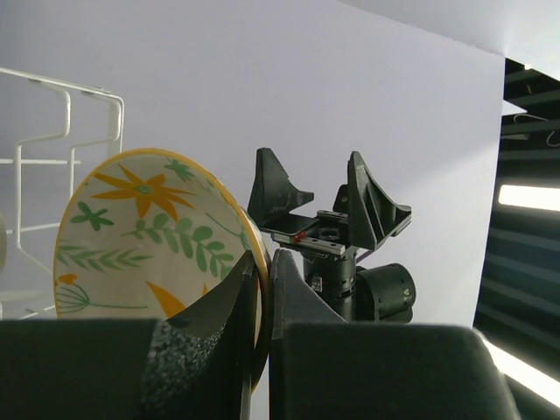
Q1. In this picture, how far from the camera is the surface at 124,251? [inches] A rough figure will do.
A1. about 7 inches

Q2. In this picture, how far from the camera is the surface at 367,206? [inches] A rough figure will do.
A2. about 12 inches

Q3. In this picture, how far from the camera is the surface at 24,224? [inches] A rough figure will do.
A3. about 20 inches

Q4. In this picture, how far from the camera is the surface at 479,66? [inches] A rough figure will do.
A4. about 29 inches

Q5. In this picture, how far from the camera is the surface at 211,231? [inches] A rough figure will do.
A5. about 6 inches

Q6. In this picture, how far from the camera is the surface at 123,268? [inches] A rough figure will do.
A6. about 7 inches

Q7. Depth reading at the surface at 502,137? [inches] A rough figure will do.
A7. about 83 inches

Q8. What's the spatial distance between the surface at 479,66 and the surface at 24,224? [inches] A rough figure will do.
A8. about 36 inches

